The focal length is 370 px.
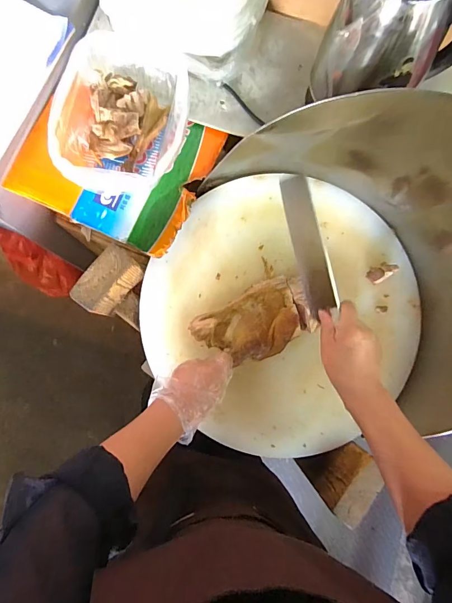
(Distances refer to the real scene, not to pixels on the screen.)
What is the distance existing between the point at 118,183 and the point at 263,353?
355mm

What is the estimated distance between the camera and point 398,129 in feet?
1.689

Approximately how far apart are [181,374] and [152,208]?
0.269 meters

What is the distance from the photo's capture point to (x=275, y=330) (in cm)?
59.6

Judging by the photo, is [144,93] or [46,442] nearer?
[144,93]

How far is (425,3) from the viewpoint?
1.350 ft

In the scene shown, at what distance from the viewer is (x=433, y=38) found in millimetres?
447

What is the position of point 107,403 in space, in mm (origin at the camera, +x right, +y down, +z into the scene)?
(-422, 363, 1310)

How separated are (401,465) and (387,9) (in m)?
0.503

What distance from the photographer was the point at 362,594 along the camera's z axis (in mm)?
263

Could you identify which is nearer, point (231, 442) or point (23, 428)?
point (231, 442)

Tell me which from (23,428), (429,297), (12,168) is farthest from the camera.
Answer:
(23,428)

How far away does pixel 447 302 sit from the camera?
638 millimetres

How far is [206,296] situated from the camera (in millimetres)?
630

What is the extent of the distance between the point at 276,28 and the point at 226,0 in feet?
0.589

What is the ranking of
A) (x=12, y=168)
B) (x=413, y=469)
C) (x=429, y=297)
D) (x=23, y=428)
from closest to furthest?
(x=413, y=469) < (x=12, y=168) < (x=429, y=297) < (x=23, y=428)

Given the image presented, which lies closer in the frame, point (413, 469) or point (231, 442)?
point (413, 469)

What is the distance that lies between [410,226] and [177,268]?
1.330 ft

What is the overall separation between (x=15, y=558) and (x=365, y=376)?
36.6cm

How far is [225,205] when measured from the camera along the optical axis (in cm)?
64.3

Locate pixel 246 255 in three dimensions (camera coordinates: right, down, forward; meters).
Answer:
(0.036, -0.080, 0.643)

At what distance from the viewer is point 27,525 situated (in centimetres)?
30.5

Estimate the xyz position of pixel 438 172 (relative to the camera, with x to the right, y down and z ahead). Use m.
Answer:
(0.296, -0.179, 0.513)
